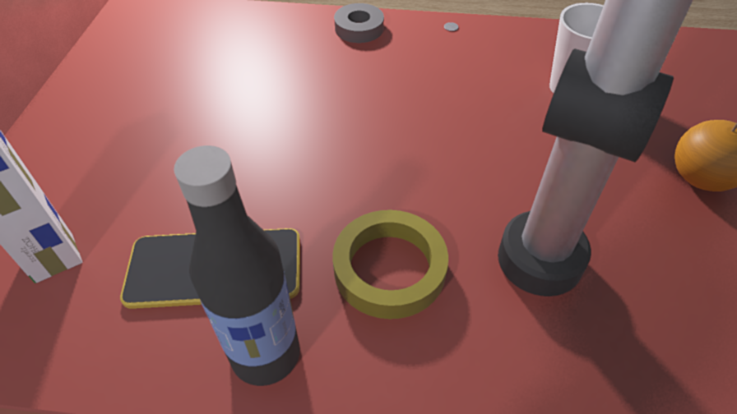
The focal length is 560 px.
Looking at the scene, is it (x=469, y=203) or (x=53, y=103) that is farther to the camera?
(x=53, y=103)

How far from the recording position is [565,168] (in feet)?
1.353

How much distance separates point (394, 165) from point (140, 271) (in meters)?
0.281

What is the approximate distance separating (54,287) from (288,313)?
10.07 inches

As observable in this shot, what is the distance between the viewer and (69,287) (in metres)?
0.519

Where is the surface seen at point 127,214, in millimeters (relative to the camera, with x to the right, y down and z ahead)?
(-248, 8, 574)

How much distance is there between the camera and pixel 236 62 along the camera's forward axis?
2.425ft

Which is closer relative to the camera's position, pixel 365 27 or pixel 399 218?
pixel 399 218

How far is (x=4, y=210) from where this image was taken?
1.487ft

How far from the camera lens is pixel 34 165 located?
2.031 ft

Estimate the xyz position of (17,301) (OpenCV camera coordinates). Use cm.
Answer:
(-32.1, 8.6, 51.0)

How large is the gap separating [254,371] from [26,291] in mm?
246

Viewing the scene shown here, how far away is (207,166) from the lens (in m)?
0.299

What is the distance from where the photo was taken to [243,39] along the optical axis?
0.773 meters

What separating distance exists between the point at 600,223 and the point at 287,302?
339 millimetres

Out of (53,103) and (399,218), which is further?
(53,103)

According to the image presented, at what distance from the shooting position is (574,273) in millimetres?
489

